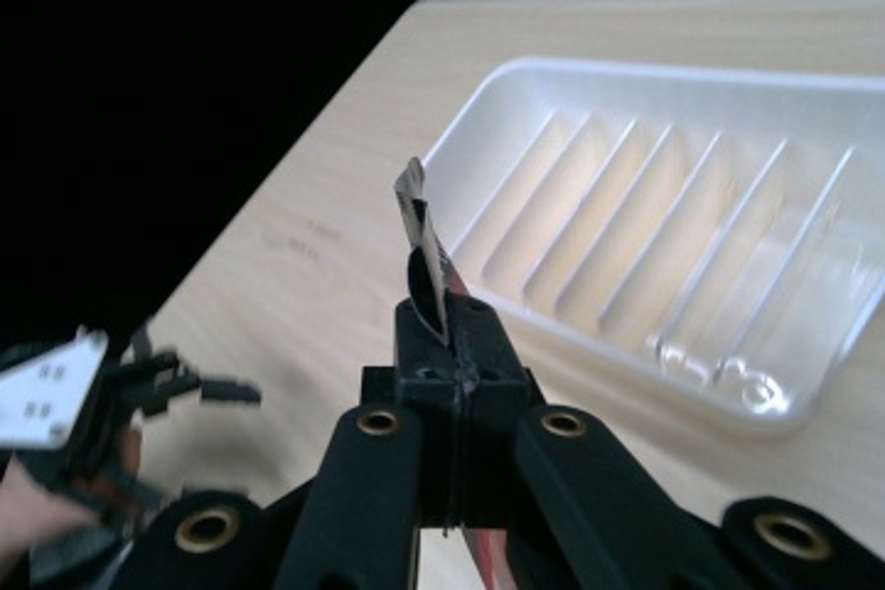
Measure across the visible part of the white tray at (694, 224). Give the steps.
Actual size ≈ 16.4 cm
Opposite edges: (655, 378), (674, 66)
Size in pixels = √((674 − 655)² + (378 − 66)²) = 313 px
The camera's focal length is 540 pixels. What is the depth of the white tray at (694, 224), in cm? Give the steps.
Depth = focal length × actual size ÷ size in pixels = 540 × 16.4 ÷ 313 = 28.3 cm
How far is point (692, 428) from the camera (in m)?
0.270
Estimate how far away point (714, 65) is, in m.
0.373
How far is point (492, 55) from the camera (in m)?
0.508
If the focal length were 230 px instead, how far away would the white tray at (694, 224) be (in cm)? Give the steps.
Depth = focal length × actual size ÷ size in pixels = 230 × 16.4 ÷ 313 = 12.1 cm
